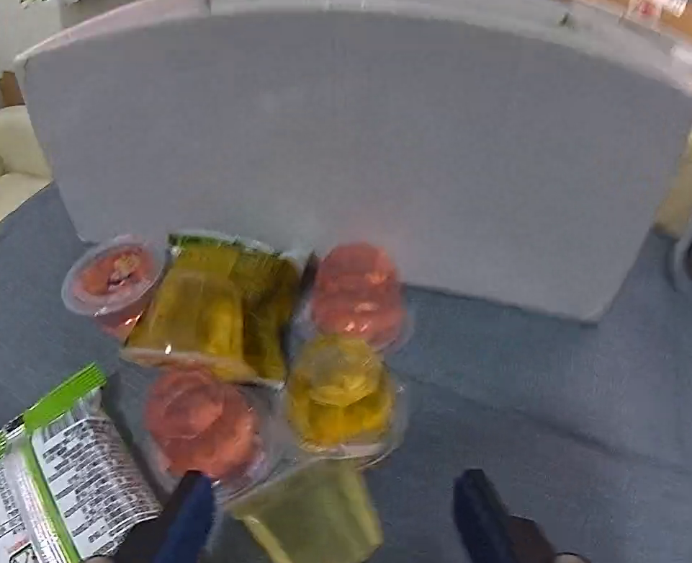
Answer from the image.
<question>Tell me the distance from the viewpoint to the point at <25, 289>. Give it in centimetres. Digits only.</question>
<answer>20.5</answer>
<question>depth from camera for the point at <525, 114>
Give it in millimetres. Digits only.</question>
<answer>132</answer>
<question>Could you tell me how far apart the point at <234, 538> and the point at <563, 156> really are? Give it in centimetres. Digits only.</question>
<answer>16.8</answer>
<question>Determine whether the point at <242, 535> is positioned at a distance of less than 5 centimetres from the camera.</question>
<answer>no</answer>
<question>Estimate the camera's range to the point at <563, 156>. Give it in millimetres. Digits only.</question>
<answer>138</answer>
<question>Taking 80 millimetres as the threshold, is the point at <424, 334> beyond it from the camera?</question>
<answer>yes</answer>
